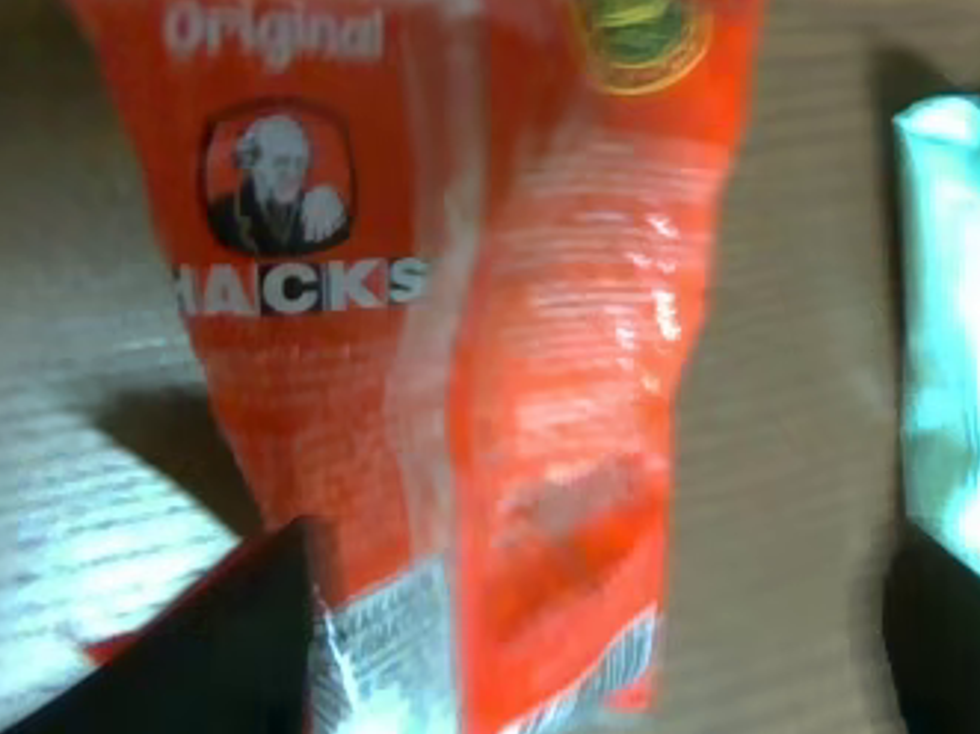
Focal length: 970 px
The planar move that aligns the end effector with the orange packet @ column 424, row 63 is 0.020 m to the left and 0.038 m up.
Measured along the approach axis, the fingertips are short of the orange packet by 0.045 m.
